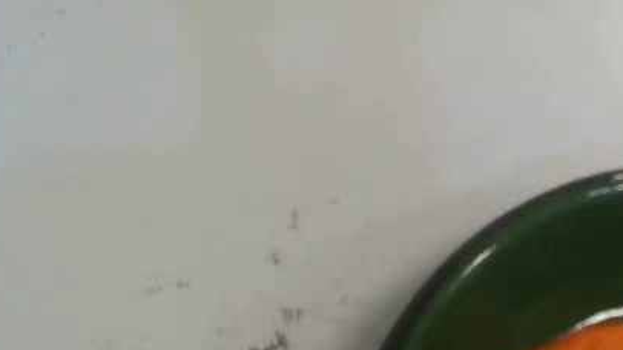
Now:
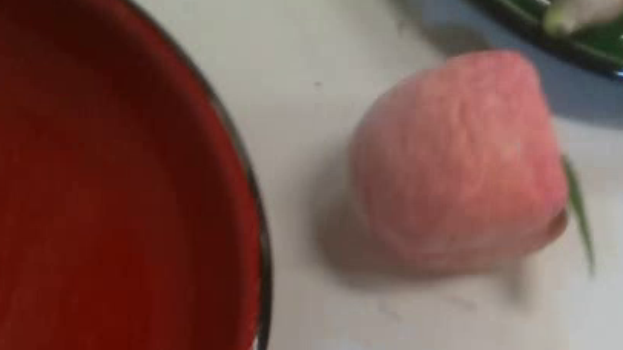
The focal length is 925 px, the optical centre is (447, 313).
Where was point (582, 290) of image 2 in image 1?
out of view
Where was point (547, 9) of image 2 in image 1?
out of view
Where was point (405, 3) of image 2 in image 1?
out of view
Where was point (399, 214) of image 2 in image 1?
out of view
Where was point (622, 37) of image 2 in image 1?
out of view
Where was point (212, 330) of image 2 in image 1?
out of view
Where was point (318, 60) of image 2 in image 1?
out of view
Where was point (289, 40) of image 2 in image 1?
out of view
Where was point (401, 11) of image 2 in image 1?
out of view
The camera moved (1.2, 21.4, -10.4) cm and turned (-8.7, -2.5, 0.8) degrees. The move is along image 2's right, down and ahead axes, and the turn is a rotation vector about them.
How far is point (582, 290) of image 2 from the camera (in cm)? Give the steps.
In image 1: out of view, so can't triangulate
Estimated depth ≈ 32.9 cm
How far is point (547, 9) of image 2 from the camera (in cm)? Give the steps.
In image 1: out of view, so can't triangulate
Estimated depth ≈ 33.2 cm
